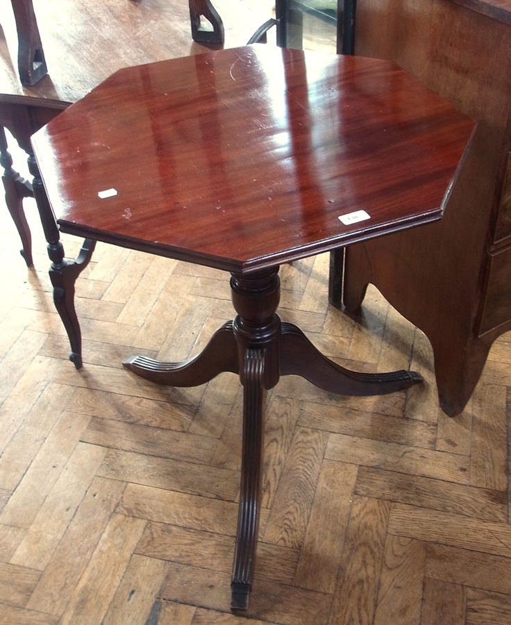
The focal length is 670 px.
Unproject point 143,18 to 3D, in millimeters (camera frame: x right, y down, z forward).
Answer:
(-337, -883, 2004)

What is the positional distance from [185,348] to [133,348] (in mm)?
165

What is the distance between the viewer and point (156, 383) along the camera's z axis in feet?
6.56

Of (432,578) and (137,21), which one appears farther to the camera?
(137,21)

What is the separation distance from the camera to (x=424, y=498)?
65.6 inches

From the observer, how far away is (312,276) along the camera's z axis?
238 centimetres

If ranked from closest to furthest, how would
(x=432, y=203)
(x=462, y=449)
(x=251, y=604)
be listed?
(x=432, y=203) < (x=251, y=604) < (x=462, y=449)

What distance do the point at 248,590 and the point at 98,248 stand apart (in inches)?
59.1

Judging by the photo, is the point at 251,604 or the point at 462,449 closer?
the point at 251,604

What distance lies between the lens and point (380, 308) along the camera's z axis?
223 cm

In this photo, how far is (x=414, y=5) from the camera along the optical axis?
1.48 metres

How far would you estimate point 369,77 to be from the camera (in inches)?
58.2

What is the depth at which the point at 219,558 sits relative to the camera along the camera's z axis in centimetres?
157

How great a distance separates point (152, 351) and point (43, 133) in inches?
35.6

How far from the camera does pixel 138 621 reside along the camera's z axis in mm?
1455

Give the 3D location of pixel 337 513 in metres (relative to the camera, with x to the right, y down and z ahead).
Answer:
(0.20, 0.49, 1.64)

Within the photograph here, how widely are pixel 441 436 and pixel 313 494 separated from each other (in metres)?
0.40

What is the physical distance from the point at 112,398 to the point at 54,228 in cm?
52

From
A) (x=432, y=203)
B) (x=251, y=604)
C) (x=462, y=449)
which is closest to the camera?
(x=432, y=203)

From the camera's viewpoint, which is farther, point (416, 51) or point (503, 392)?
point (503, 392)

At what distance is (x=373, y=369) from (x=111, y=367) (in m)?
0.80

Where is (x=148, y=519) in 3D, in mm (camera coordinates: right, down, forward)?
(-265, 510, 1649)

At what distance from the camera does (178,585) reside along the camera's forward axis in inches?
59.7
